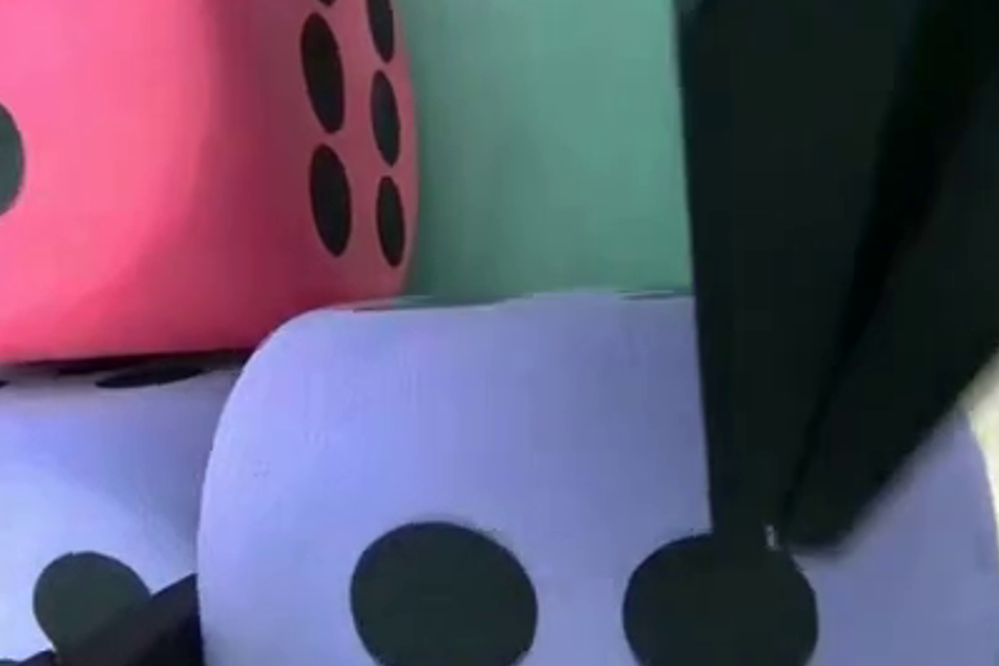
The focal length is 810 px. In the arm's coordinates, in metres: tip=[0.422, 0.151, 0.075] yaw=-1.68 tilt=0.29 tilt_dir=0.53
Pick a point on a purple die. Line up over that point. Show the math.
Purple die: at (592, 597)
Spot straight below the gripper: (575, 570)
Offset right in the picture ≈ 0.005 m
Offset up in the picture ≈ 0.008 m, ignoring height (the point only appears below the landing spot because of the viewpoint)
Picture right, in the arm's axes = (cos(yaw), sin(yaw)) = (cos(-1.68), sin(-1.68)) = (-0.109, -0.994)
Picture up, in the arm's axes = (-sin(yaw), cos(yaw)) = (0.994, -0.109)
Move = offset right × picture right + offset up × picture up = 0.005 × (-0.109, -0.994) + 0.008 × (0.994, -0.109) = (0.007, -0.006) m
Target = tip + move = (0.422, 0.151) + (0.007, -0.006) = (0.429, 0.145) m
Distance to move = √(0.007² + (-0.006)²) = 0.009 m
Already lined up (within 0.02 m)? 0.009 < 0.02, so yes
